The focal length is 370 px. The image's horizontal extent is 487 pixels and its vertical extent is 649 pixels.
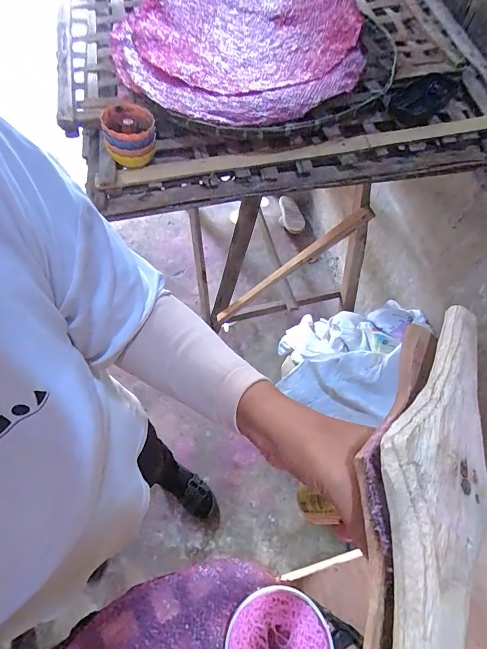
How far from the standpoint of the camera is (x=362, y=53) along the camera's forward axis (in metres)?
0.56

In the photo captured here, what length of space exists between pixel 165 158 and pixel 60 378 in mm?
366

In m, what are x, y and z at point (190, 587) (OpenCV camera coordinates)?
(-0.046, 0.233, 0.321)

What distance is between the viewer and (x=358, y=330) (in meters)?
1.10

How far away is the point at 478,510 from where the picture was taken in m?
0.19

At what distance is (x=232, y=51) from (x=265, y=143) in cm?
20.6

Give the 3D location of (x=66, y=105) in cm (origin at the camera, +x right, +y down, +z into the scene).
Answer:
(-23.4, -29.0, 49.0)

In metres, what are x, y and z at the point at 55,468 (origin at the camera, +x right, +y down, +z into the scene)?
(-0.132, 0.101, 0.255)

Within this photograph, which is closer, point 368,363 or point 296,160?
point 296,160

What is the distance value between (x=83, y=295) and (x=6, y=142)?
0.10 metres

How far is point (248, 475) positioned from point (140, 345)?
101.7cm

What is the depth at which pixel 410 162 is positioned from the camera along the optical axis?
522mm

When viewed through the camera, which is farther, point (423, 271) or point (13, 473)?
point (423, 271)

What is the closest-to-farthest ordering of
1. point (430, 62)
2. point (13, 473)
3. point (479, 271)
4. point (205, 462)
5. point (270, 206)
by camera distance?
point (13, 473), point (430, 62), point (479, 271), point (205, 462), point (270, 206)

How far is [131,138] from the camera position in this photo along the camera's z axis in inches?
17.06

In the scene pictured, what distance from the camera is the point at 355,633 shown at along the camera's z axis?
31.1 centimetres

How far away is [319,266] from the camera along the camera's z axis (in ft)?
5.35

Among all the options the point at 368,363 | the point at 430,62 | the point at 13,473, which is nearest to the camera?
the point at 13,473

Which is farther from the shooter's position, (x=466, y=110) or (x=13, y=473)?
(x=466, y=110)

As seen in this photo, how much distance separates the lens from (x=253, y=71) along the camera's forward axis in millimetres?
532

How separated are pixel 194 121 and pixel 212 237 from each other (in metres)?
1.24

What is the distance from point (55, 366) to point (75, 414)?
0.04 metres

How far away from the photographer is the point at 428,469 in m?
0.18
